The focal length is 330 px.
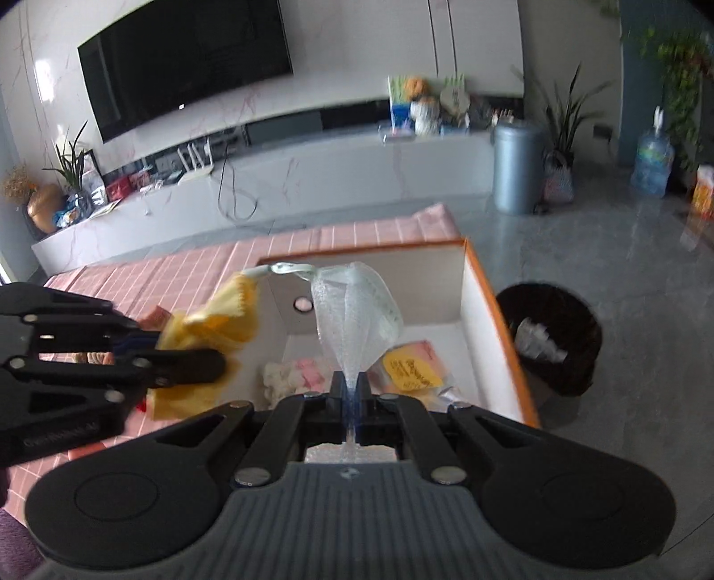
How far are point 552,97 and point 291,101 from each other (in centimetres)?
141.1

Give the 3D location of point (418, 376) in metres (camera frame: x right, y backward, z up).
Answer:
(0.060, -0.292, -0.068)

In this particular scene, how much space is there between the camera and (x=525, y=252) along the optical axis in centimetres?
115.9

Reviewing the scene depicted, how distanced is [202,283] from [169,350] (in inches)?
16.66

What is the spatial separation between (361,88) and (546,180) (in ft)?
3.268

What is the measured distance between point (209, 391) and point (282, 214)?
5.053 feet

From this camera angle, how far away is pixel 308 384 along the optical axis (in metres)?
0.305

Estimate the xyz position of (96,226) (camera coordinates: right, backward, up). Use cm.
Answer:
(-156.2, -156.4, 45.6)

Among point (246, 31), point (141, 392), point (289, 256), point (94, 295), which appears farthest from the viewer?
point (246, 31)

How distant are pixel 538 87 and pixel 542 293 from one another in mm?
1445

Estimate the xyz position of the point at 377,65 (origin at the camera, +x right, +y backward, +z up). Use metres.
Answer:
(0.120, -1.325, 1.140)

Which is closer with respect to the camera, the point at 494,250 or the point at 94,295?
the point at 94,295

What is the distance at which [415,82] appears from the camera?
51.45 inches

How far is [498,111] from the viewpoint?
140.8 centimetres

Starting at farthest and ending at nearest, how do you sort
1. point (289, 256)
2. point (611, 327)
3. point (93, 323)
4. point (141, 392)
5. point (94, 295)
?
1. point (611, 327)
2. point (94, 295)
3. point (289, 256)
4. point (93, 323)
5. point (141, 392)

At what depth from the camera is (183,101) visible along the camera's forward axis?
1.318 m

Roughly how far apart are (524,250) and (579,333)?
0.689m

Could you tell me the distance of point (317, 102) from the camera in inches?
57.41

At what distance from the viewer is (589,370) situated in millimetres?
527

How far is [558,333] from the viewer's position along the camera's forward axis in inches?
24.40

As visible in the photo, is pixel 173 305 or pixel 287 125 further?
pixel 287 125

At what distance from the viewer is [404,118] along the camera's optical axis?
1481mm

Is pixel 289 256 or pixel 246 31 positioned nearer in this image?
pixel 289 256
